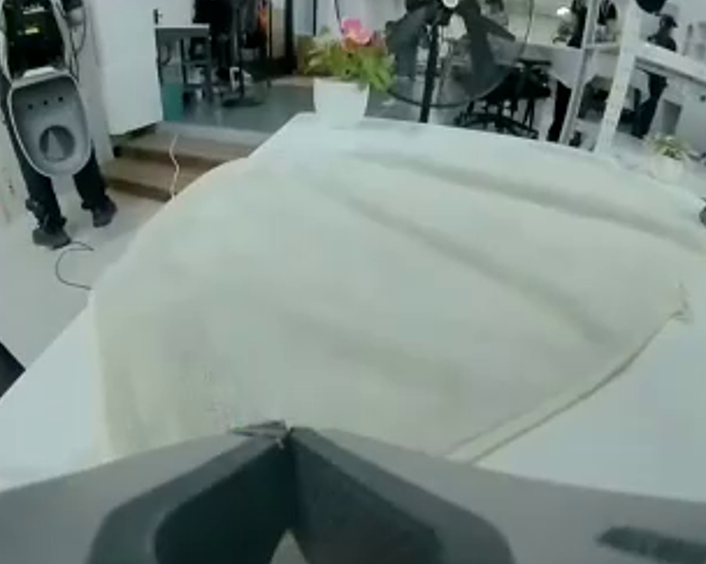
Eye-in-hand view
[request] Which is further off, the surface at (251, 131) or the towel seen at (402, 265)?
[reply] The surface at (251, 131).
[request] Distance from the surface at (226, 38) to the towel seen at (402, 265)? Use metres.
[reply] 4.00 m.
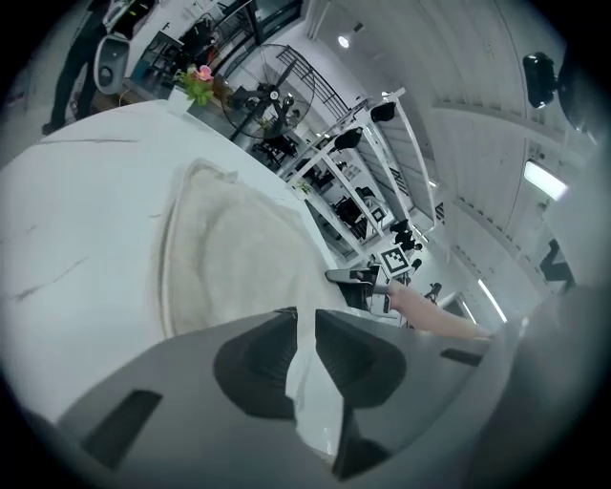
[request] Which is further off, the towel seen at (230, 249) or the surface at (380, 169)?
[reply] The surface at (380, 169).
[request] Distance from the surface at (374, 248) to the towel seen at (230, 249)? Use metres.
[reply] 2.86 m.
